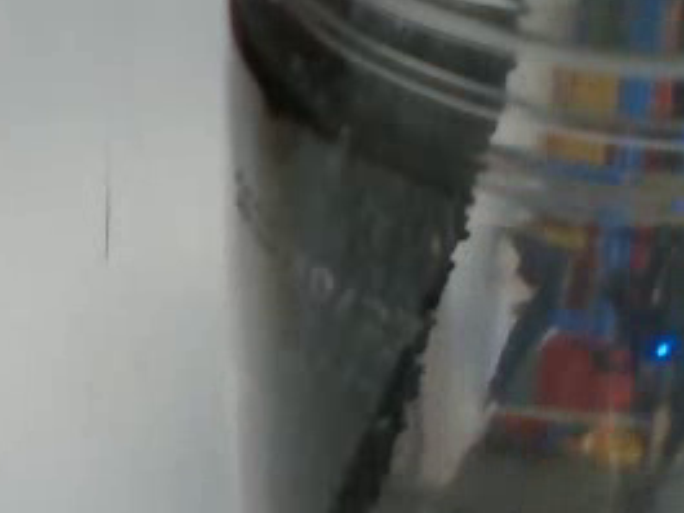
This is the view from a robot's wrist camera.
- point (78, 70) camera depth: 49.4 centimeters.
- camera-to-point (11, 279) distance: 45.3 centimeters.
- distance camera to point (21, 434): 46.4 centimeters.
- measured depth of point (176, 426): 61.5 centimeters.
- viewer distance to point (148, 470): 58.3 centimeters.
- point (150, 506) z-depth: 58.9 centimeters.
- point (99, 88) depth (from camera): 51.2 centimeters.
